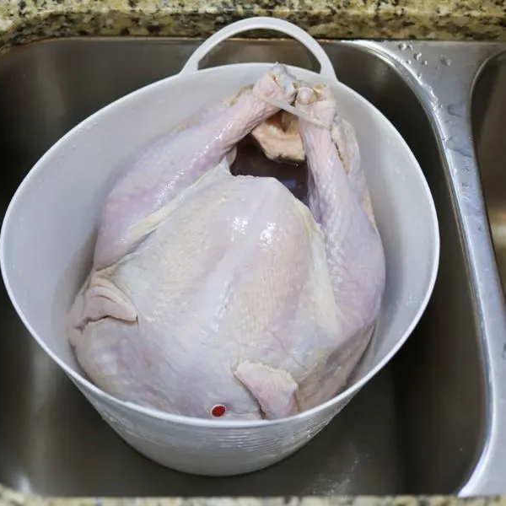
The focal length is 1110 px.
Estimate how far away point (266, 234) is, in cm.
79.5
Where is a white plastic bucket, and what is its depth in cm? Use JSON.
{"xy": [84, 190], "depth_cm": 89.6}
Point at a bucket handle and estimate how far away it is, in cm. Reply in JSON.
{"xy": [261, 25], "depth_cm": 85.9}
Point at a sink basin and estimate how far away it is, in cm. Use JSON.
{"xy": [43, 401], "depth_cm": 95.1}
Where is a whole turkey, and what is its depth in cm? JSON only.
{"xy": [234, 266], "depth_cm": 78.9}
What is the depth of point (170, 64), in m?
0.969
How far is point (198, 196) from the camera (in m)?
0.835
